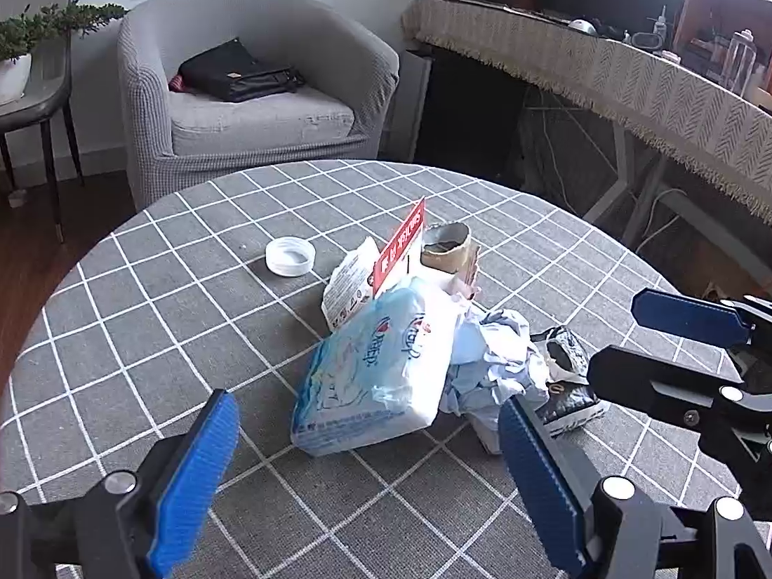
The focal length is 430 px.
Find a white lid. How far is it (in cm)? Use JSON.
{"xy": [289, 256], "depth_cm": 27.6}
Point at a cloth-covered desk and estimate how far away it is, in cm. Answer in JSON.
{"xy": [686, 95], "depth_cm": 60.9}
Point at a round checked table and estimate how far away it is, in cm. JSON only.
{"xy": [300, 558], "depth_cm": 13.7}
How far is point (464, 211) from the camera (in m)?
0.36
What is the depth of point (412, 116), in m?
1.54
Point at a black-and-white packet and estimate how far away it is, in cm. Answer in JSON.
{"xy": [570, 375], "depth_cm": 19.1}
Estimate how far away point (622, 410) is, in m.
0.21
